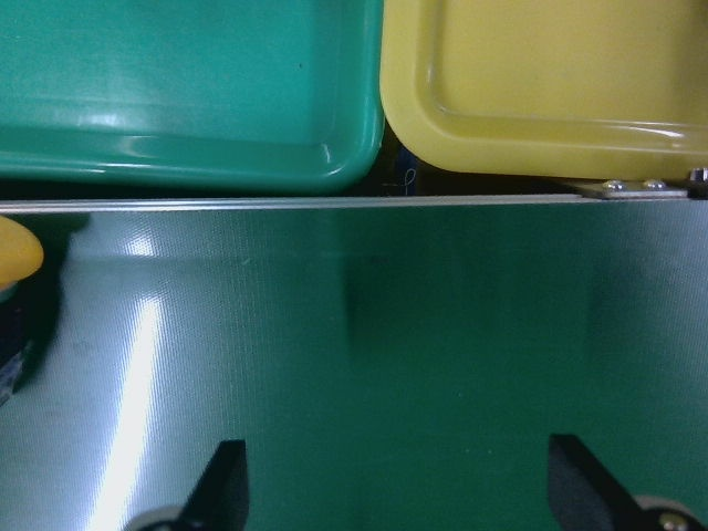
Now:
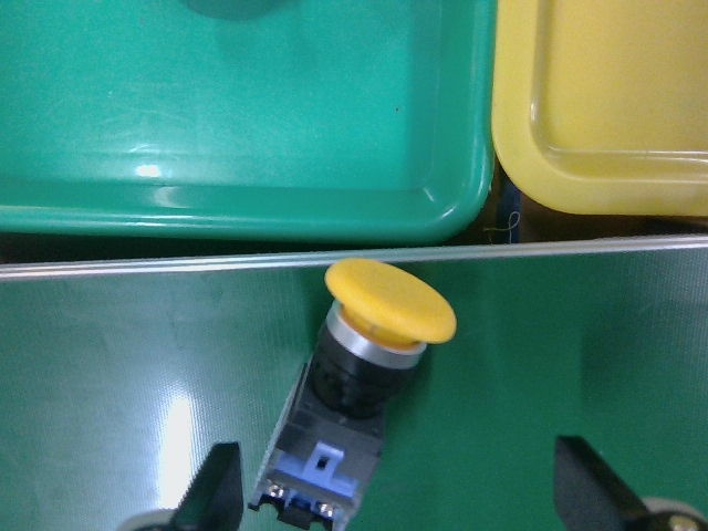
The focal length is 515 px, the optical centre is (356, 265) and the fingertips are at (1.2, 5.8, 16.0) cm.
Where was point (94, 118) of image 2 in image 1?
[3, 62]
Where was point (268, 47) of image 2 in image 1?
out of view
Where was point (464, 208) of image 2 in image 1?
[357, 163]
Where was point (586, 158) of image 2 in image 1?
[474, 121]
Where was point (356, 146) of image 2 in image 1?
[262, 100]
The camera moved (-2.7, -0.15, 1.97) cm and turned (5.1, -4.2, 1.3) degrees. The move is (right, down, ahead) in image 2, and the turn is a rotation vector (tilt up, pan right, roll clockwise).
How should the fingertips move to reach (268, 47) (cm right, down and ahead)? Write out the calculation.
In image 1: out of view, so can't triangulate
Depth by eye ≈ 22.0 cm
Right of the camera = (x - centre x) * depth / focal length = (268 - 356) * 22.0 / 515 = -3.8 cm
Down from the camera = (y - centre y) * depth / focal length = (47 - 265) * 22.0 / 515 = -9.3 cm
Offset = (right, down, depth) - fingertips = (-3.8, -9.3, 22.0) - (1.2, 5.8, 16.0) = (-5.0, -15.1, 6.0) cm
Would the fingertips close on that exact spot? no
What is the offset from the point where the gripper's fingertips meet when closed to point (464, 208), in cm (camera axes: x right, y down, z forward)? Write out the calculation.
In image 1: (357, 163)
Lens distortion: small
Corrected for the turn = (357, 163) rotated by (-5.1, 4.2, -1.3) degrees = (393, 209)
Parallax in x = 393 - 464 = -71 px
Pixels from centre = 393 - 356 = 37 px
Depth = (focal length * move right - pixels from centre * move ahead) / parallax = (515 * (-2.7) - 37 * 1.97) / (-71) = (-1390.5 - 72.89) / (-71) = -1463.39 / (-71) = 20.6 cm
Right of the camera = (x - centre x) * depth / focal length = (464 - 356) * 20.6 / 515 = 4.3 cm
Down from the camera = (y - centre y) * depth / focal length = (208 - 265) * 20.6 / 515 = -2.3 cm
Offset = (right, down, depth) - fingertips = (4.3, -2.3, 20.6) - (1.2, 5.8, 16.0) = (3.1, -8.1, 4.6) cm
Would the fingertips close on that exact spot? no
